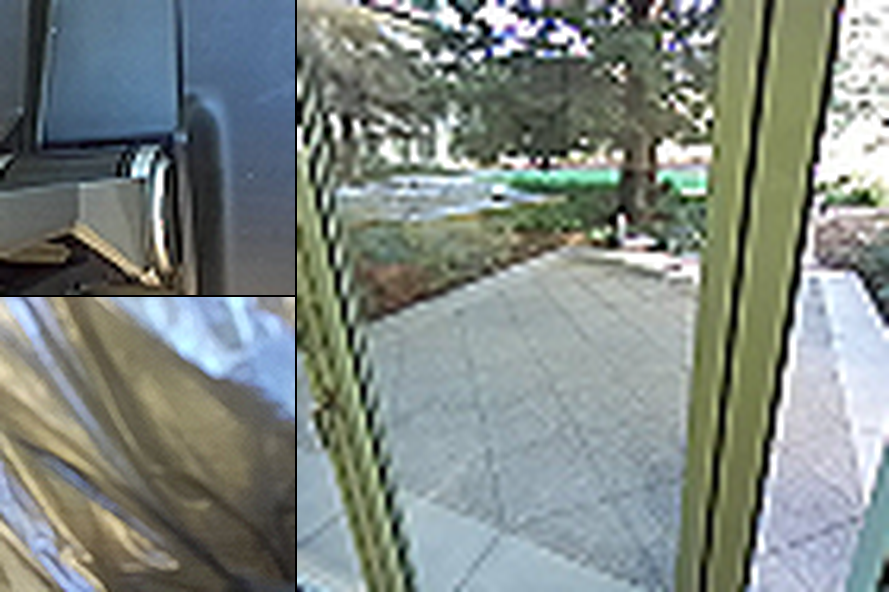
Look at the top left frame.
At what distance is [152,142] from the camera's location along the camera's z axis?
467 millimetres

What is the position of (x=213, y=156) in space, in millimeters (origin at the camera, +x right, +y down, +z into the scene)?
(62, 9, 411)

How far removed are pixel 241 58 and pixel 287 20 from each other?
5.6 cm

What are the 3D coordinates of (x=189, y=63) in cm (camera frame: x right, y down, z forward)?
(4.3, -8.7, 43.6)

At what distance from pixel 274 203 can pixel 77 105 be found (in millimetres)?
260

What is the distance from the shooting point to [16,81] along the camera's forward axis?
0.526 m

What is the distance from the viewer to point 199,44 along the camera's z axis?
0.437m

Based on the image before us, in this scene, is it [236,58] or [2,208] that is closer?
[2,208]

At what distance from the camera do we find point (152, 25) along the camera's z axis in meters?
0.505

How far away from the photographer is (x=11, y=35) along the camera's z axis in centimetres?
53.5

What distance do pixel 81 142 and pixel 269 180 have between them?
0.222 m

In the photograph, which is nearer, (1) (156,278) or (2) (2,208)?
(2) (2,208)

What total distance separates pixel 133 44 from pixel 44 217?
0.317 metres

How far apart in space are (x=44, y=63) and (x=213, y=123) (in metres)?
0.254

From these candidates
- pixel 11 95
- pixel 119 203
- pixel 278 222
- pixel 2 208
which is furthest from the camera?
pixel 11 95

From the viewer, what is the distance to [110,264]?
323mm

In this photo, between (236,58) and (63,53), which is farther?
(63,53)

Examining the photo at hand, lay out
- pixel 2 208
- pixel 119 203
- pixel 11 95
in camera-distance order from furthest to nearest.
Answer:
1. pixel 11 95
2. pixel 119 203
3. pixel 2 208

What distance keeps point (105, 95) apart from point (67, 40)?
0.104 m

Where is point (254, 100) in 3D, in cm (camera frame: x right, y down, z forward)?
(10.2, -4.5, 41.0)

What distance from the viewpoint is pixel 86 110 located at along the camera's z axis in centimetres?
51.5

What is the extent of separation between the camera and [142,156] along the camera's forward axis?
1.208 feet

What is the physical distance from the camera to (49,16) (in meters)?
0.568
